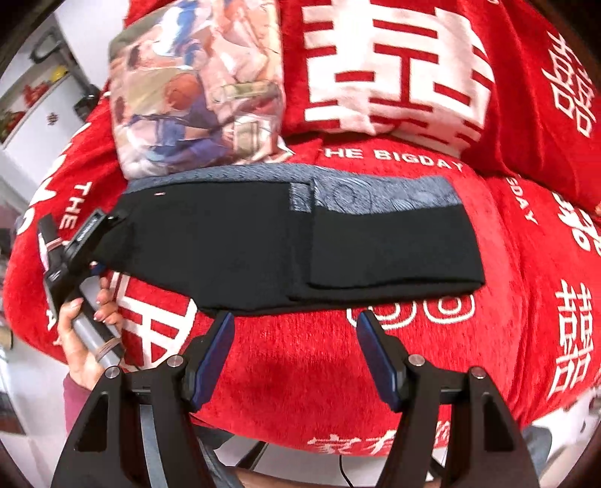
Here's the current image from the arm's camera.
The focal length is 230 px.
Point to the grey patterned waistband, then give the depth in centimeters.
column 376, row 195, 25.4 centimetres

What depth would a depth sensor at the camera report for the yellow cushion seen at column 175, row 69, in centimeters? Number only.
not found

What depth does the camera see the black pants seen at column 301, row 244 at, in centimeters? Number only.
24.4

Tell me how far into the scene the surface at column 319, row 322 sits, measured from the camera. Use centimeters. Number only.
23.7

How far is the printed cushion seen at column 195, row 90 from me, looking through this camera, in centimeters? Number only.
24.7

